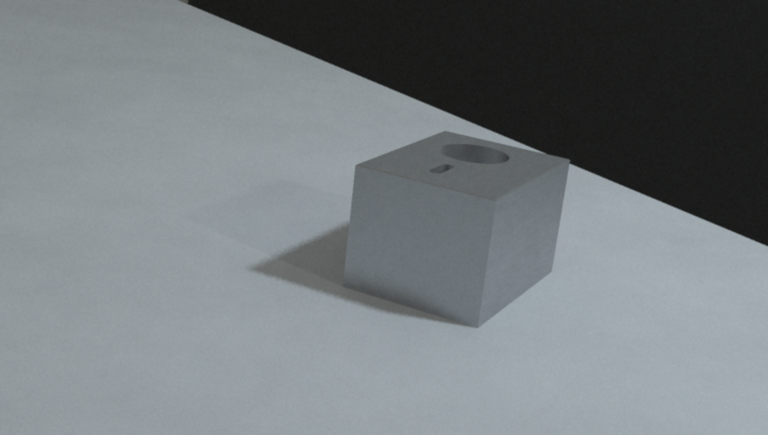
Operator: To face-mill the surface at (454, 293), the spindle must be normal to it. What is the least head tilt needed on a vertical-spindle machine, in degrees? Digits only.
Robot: 90
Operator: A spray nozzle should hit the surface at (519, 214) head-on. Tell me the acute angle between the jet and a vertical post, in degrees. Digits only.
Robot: 90
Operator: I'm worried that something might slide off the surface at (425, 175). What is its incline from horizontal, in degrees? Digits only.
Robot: 1
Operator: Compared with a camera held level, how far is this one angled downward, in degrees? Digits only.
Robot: 18
